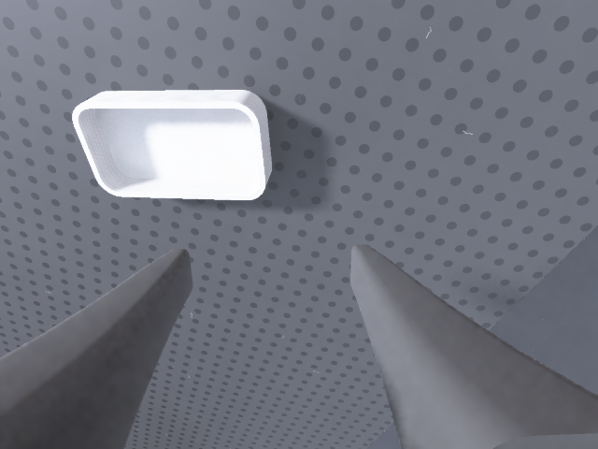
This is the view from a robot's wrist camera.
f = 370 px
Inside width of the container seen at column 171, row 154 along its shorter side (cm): 3.9
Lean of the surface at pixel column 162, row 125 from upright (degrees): 90
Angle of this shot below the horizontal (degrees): 53
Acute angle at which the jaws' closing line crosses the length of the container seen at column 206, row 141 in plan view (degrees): 3
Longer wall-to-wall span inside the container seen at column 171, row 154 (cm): 7.4
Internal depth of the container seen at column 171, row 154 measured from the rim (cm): 1.3
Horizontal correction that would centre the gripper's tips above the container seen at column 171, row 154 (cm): 5.3
